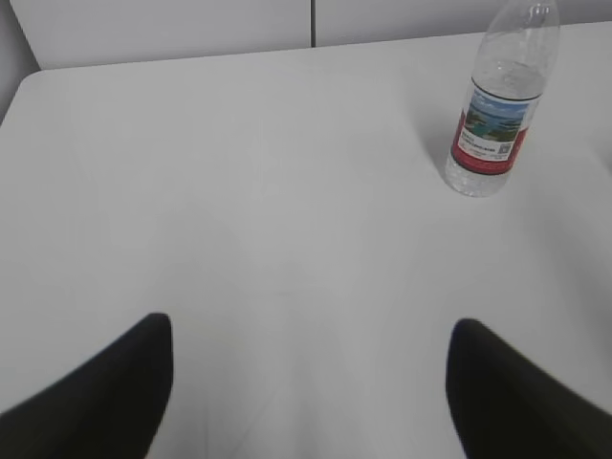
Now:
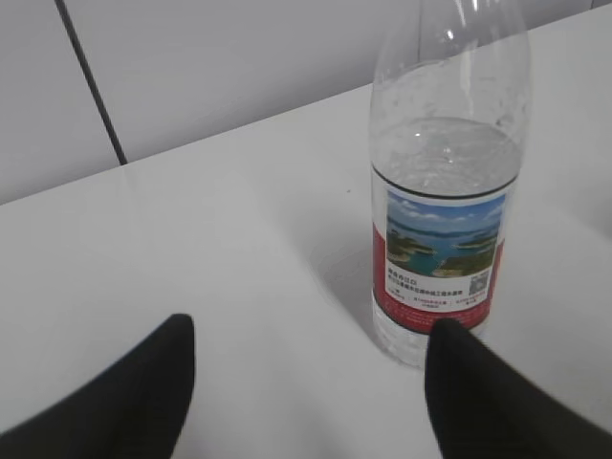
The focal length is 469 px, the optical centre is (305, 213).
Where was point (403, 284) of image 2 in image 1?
[467, 140]
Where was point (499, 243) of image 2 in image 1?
[521, 130]
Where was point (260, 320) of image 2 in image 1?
[384, 152]
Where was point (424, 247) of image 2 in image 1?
[482, 121]
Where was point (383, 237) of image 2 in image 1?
[465, 114]
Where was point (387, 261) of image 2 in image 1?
[463, 127]
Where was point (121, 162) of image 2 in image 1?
[312, 45]
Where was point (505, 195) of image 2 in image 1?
[528, 104]
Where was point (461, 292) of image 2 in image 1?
[494, 150]
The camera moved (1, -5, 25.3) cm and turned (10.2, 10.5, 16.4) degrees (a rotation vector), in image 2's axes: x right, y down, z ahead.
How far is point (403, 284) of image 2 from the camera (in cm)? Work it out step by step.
Same point in image 1: (467, 140)
Lens distortion: small
With the camera's turn undone = (467, 140) rotated by (-10.2, -10.5, -16.4) degrees = (361, 196)
Disparity in y = 196 − 284 = -88 px
Pixels from centre = 196 − 213 = -17 px
Depth = (focal length × move down − pixels from centre × move ahead) ÷ disparity = (469 × (-5) − (-17) × 25.3) ÷ (-88) = (-2345 − (-430.1)) ÷ (-88) = -1914.9 ÷ (-88) = 21.8 cm
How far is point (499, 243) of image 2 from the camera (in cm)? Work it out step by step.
Same point in image 1: (521, 130)
Lens distortion: small
With the camera's turn undone = (521, 130) rotated by (-10.2, -10.5, -16.4) degrees = (403, 175)
Disparity in x = 403 − 499 = -96 px
Pixels from centre = 403 − 305 = 98 px
Depth = (focal length × move right − pixels from centre × move ahead) ÷ disparity = (469 × 1 − 98 × 25.3) ÷ (-96) = (469 − 2479.4) ÷ (-96) = -2010.4 ÷ (-96) = 20.9 cm
